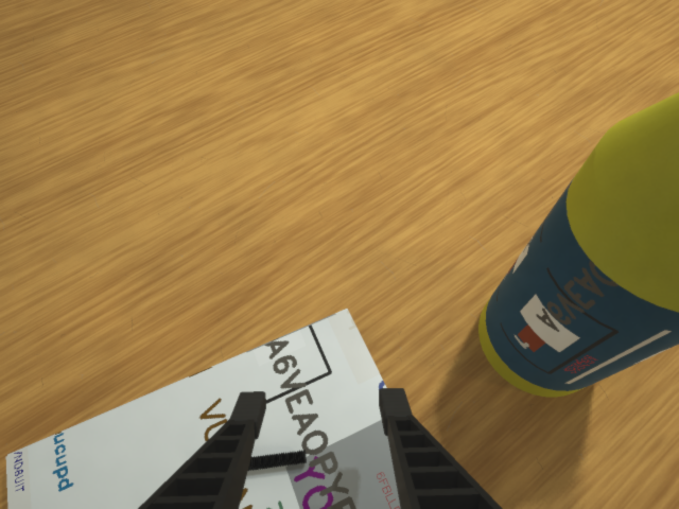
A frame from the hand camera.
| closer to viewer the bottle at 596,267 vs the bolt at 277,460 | bottle |
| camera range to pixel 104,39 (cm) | 38.5 |
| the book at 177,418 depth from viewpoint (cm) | 20.4 |
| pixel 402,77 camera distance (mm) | 347 |
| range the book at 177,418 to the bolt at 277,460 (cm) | 5.5 |
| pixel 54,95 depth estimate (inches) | 13.7 |
